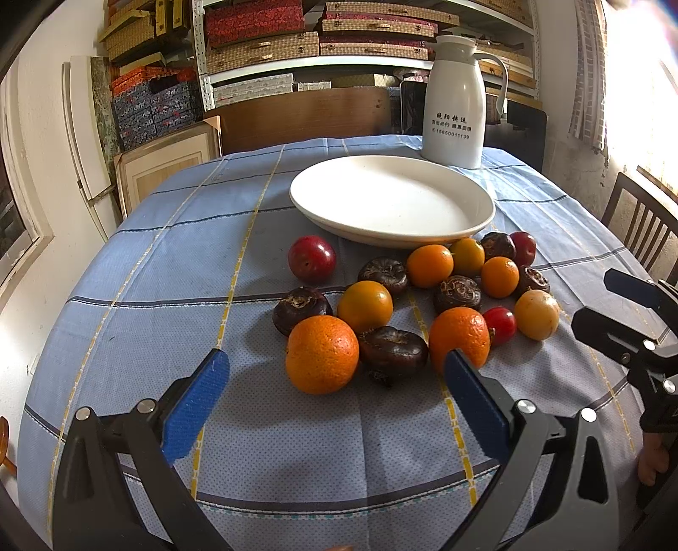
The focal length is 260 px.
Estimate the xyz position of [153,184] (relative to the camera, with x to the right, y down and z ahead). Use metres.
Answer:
(-0.936, -0.487, 1.035)

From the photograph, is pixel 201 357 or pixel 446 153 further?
pixel 446 153

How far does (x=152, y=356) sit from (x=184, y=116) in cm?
138.3

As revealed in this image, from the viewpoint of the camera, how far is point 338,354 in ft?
0.435

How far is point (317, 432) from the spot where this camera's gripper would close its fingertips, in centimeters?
5.6

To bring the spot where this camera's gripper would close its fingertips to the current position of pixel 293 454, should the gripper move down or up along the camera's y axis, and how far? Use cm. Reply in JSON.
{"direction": "down", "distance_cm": 6.6}

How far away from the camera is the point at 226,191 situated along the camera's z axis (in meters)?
0.418

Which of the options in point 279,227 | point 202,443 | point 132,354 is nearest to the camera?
point 202,443

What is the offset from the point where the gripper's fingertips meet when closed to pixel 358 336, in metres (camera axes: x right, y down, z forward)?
(0.015, 0.002, 0.031)

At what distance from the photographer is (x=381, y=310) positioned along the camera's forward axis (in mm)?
172

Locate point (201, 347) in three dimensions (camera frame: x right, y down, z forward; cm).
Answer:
(-10.6, 5.4, 18.2)

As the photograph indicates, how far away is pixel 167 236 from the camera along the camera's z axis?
319 millimetres

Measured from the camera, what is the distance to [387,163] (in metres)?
0.401

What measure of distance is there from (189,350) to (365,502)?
0.547 ft

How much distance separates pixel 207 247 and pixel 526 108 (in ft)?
5.738

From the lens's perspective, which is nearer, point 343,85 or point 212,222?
point 212,222

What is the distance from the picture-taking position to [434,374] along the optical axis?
0.512ft

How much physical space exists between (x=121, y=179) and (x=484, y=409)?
1.612m

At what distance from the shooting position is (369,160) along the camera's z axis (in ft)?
1.317

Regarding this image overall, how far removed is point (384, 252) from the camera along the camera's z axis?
10.15 inches

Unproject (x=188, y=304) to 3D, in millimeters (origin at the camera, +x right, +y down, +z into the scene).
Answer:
(-140, 24, 219)

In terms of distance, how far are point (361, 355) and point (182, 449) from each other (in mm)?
110

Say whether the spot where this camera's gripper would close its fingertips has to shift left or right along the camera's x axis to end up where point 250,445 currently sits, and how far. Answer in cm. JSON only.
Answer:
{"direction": "left", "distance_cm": 5.0}

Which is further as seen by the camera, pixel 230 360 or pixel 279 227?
pixel 279 227

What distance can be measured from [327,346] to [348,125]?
1.247 meters

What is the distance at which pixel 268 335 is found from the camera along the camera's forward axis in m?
0.191

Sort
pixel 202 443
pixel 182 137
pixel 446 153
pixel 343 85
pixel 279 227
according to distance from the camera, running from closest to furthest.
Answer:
1. pixel 202 443
2. pixel 279 227
3. pixel 446 153
4. pixel 182 137
5. pixel 343 85
